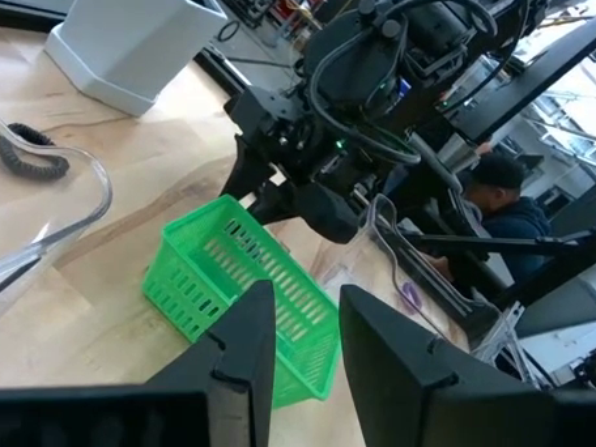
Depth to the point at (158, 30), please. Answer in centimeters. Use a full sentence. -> The camera is separated from the point at (158, 30) by 38.3 cm.
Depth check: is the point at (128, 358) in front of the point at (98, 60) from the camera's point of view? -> Yes.
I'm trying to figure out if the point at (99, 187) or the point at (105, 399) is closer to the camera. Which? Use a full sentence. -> Between the point at (99, 187) and the point at (105, 399), the one that comes first in depth is the point at (105, 399).
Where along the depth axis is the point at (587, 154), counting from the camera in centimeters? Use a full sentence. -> The z-distance from the camera to the point at (587, 154) is 365.9 cm.
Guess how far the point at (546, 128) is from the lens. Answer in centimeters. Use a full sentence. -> The camera is separated from the point at (546, 128) by 375.8 cm.
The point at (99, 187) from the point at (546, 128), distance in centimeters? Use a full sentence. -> The distance separating the point at (99, 187) and the point at (546, 128) is roughly 420.9 cm.
